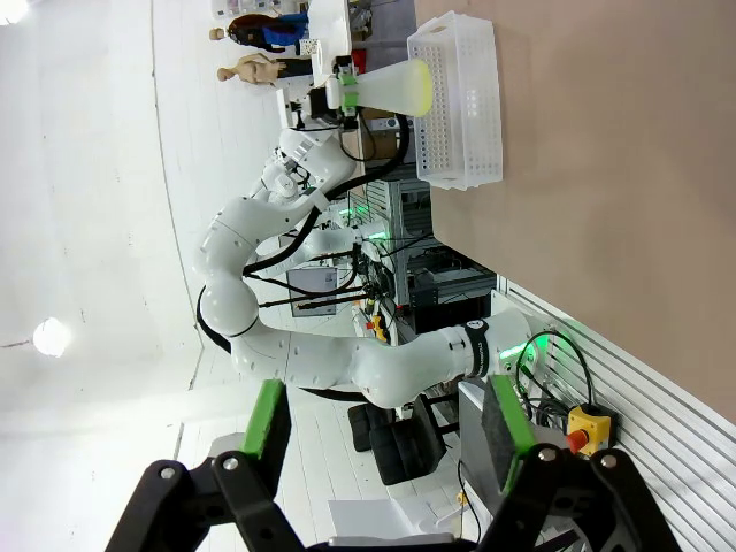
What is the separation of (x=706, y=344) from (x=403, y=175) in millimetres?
1743

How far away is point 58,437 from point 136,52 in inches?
159.08

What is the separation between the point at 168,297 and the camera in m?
4.305

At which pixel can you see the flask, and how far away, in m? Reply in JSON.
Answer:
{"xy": [390, 87], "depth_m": 0.647}

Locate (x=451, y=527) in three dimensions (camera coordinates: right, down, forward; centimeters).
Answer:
(26.8, 81.7, 121.0)

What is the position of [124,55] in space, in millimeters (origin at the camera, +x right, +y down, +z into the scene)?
(-2696, -2484, 3520)

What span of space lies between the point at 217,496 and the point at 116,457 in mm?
3742

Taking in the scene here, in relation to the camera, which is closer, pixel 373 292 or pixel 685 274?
pixel 685 274

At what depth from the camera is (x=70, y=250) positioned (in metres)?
3.775

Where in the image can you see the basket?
(460, 97)

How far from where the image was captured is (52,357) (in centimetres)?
388.8

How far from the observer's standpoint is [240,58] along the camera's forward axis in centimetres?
393.9

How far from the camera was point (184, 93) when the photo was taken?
3.883 metres

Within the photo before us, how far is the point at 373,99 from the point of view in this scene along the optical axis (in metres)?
0.654

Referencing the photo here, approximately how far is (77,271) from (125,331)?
89.2 cm

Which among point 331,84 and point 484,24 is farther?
point 331,84

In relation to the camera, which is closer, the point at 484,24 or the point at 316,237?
the point at 484,24

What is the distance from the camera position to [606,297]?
0.455m

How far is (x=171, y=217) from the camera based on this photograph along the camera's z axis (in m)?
4.149
